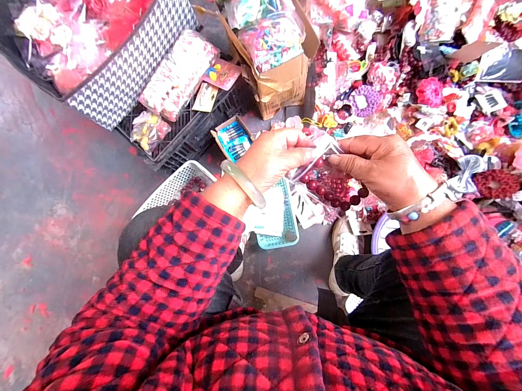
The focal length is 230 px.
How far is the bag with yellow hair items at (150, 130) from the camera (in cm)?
61.8
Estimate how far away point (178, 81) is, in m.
0.573
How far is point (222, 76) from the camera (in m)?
0.621
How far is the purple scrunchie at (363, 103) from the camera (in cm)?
76.8
